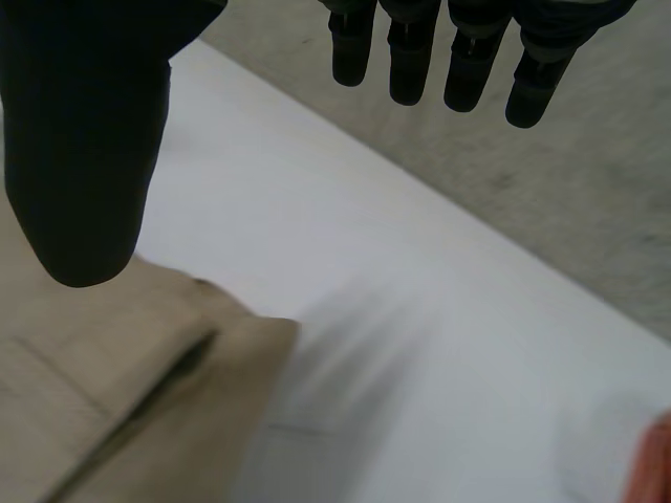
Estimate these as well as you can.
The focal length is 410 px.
1. which one is more distant pixel (432, 369) or pixel (284, 167)
Reply in plain English.
Between pixel (432, 369) and pixel (284, 167), the greater distance from the camera belongs to pixel (284, 167).
2. Please compare pixel (262, 258) and pixel (302, 112) and say which is nearer to the camera. Reply in plain English.
Between pixel (262, 258) and pixel (302, 112), the lens is nearest to pixel (262, 258).
3. Estimate depth: pixel (434, 252). (Unit: mm) Reply in plain English.
The camera depth at pixel (434, 252) is 506 mm.
4. From this vantage point, how far off is pixel (634, 72)? (Unit: mm) Reply in plain English.
Pixel (634, 72) is at a depth of 506 mm.
